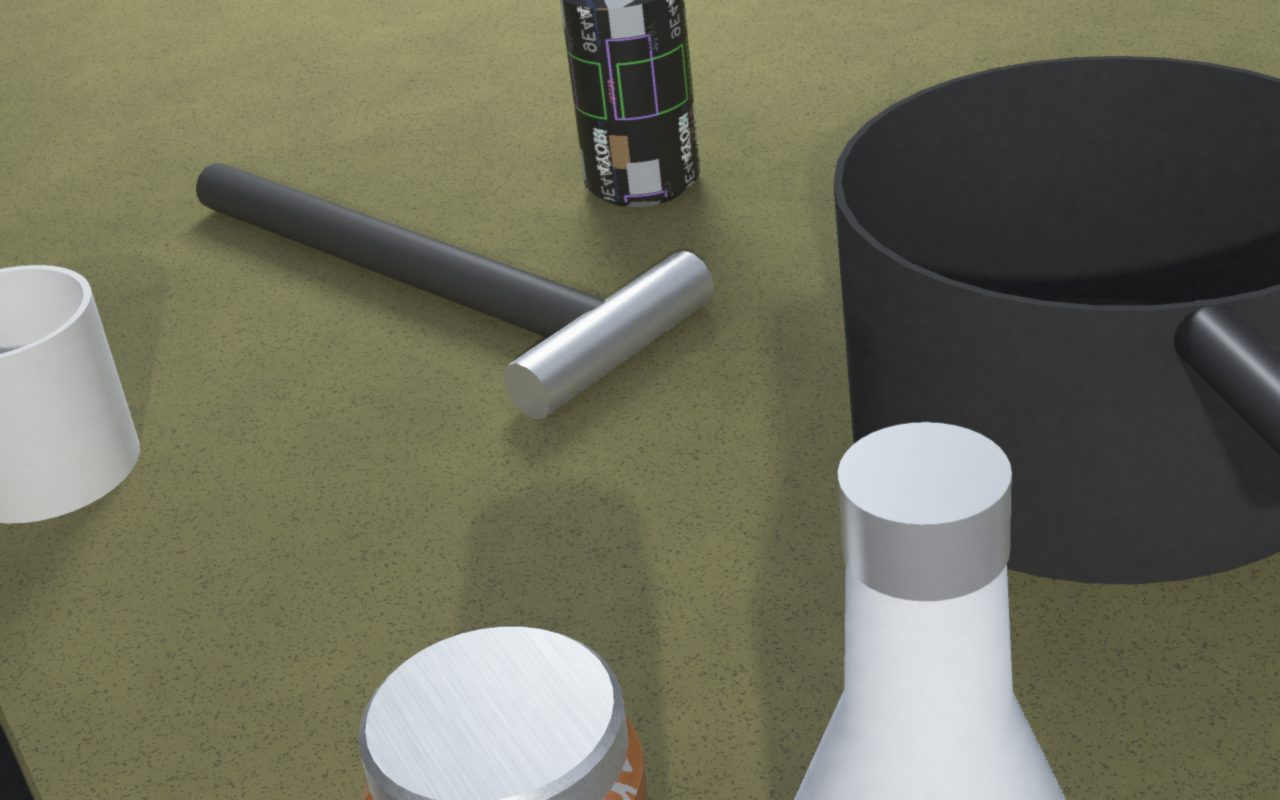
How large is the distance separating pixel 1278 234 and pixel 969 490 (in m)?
0.47

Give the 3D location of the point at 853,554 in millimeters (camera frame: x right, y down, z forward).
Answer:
(38, 27, 313)

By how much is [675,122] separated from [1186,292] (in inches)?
10.38

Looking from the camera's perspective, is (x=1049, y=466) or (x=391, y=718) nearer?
(x=391, y=718)

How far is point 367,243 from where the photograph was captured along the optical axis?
2.817 ft

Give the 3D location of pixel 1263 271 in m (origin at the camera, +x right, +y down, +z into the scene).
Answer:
(0.256, -0.053, 0.731)

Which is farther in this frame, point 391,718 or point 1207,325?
point 1207,325

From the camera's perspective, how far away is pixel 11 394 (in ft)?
2.29

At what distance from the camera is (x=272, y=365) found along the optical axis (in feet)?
2.67

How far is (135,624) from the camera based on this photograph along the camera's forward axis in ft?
2.19

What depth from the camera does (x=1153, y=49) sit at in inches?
39.40

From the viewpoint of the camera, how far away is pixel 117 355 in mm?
835

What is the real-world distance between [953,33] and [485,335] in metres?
0.39

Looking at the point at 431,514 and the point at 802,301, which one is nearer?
the point at 431,514

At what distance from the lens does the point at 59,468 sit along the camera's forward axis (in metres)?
0.72

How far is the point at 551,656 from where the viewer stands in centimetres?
41.5

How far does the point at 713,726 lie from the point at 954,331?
15.5 centimetres
